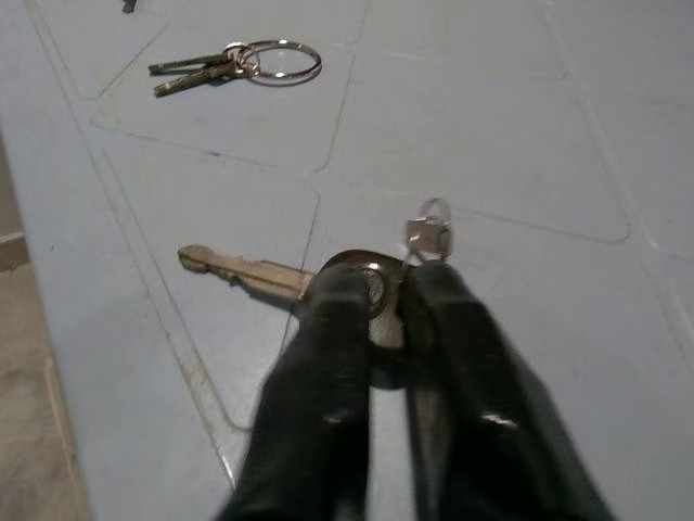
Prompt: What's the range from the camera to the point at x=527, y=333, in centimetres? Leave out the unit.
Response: 12.4

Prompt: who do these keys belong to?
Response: can't tell from the photo

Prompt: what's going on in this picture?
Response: a black two-fingered gripper is at a key on a pale grooved surface, with a couple of smaller keys on a metal ring lying further back.

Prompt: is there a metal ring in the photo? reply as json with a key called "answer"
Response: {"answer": "yes"}

